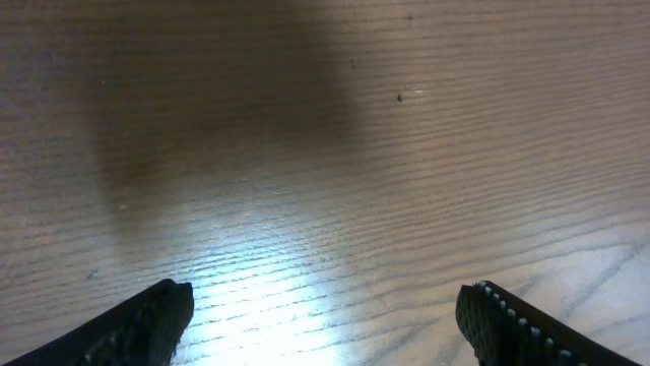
What's the distance to pixel 535,28 from the camera position?
Answer:
18.8 centimetres.
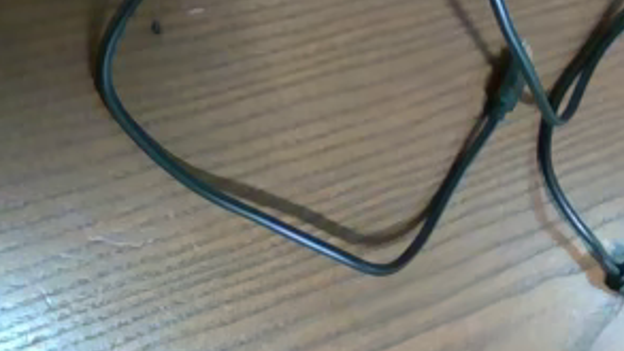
What's the distance to pixel 120,49 from the camera position?
Answer:
16.3 centimetres.
